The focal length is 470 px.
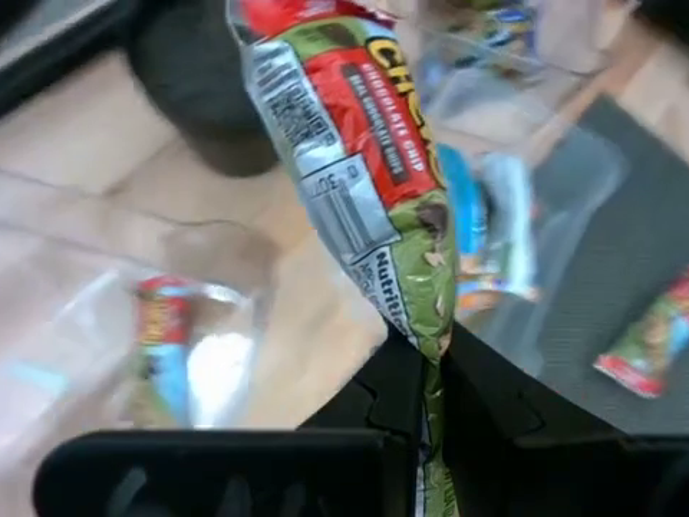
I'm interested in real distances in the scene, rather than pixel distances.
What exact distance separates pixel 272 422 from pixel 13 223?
0.748ft

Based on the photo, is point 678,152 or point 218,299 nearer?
point 218,299

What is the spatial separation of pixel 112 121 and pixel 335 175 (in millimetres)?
352

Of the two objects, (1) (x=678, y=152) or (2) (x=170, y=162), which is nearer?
(2) (x=170, y=162)

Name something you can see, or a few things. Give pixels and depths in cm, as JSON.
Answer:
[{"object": "red-and-green Chewy granola bar", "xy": [356, 171], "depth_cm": 8.7}]

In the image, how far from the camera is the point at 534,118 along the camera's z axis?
0.424 m

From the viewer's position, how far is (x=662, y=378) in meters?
0.331

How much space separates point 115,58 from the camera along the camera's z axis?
0.397 metres

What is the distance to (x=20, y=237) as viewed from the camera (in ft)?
1.124

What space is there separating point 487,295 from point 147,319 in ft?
0.731

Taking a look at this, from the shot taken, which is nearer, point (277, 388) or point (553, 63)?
point (277, 388)

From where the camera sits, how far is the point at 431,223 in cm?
8.9

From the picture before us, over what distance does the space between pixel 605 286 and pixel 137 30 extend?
395 millimetres

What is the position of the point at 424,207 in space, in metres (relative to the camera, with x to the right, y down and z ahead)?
(0.015, -0.010, 0.087)

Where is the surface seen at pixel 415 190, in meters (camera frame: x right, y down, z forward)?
(0.014, -0.013, 0.087)

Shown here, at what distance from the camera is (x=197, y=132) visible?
29.5 cm

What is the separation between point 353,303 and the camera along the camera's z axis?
1.151 feet

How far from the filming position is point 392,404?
6.6 cm
